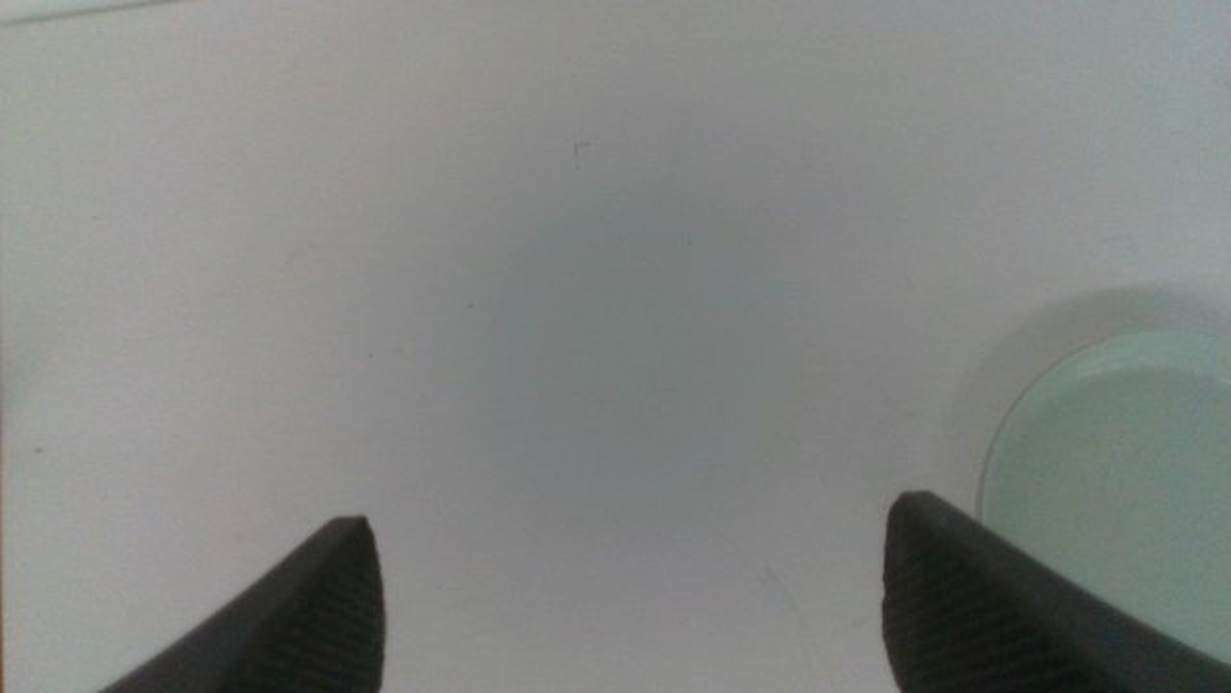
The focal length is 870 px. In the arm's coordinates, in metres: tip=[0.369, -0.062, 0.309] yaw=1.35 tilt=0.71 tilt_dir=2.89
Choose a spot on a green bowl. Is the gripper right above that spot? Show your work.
Green bowl: at (1128, 480)
Going straight down, the gripper lands at: (626, 617)
Error right in the image: about 0.229 m
Error up in the image: about 0.049 m
Image right, in the arm's axes = (cos(yaw), sin(yaw)) = (cos(1.35), sin(1.35)) = (0.219, 0.976)
Image up, in the arm's axes = (-sin(yaw), cos(yaw)) = (-0.976, 0.219)
Move = error right * image right + error up * image up = 0.229 * (0.219, 0.976) + 0.049 * (-0.976, 0.219) = (0.002, 0.234) m
Goal = tip + move = (0.369, -0.062) + (0.002, 0.234) = (0.371, 0.172) m
Length of the move = sqrt(0.002^2 + 0.234^2) = 0.234 m
Lined up (within 0.02 m)? 0.234 >= 0.02, so no
